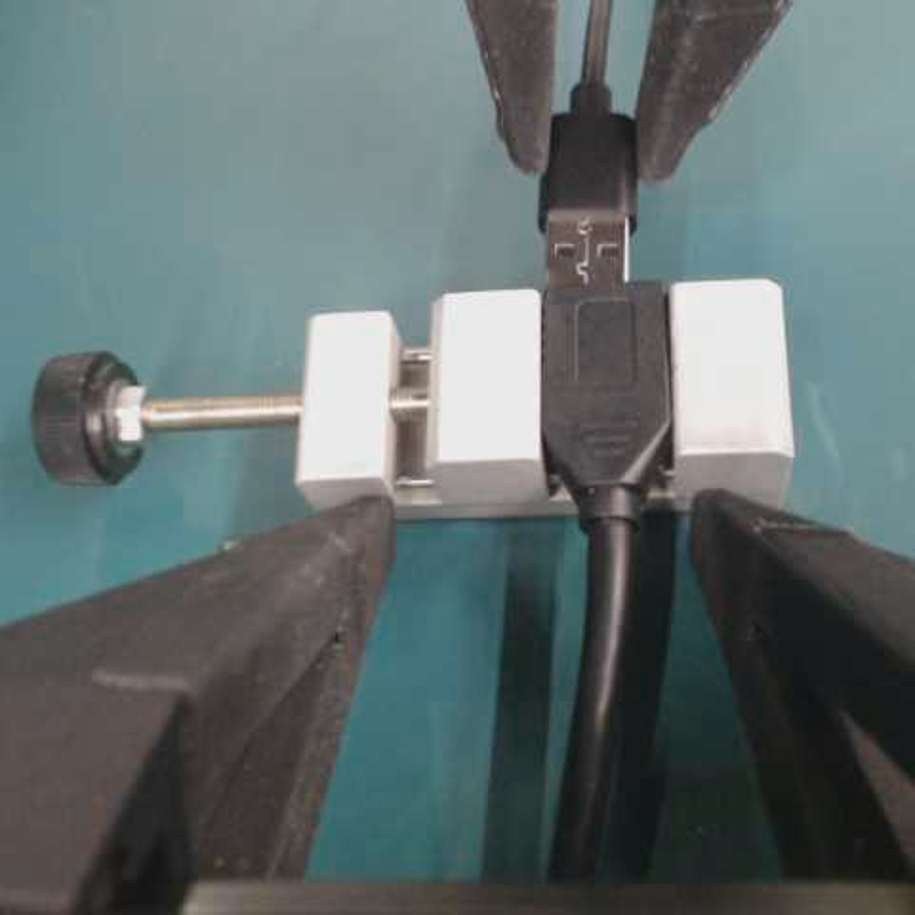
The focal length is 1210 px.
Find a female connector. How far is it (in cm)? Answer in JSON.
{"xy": [605, 382], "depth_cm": 14.4}
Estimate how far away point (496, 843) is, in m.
0.142
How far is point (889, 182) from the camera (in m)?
0.183
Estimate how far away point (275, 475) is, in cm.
17.2
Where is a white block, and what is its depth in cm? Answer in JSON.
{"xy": [731, 382], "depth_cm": 14.1}
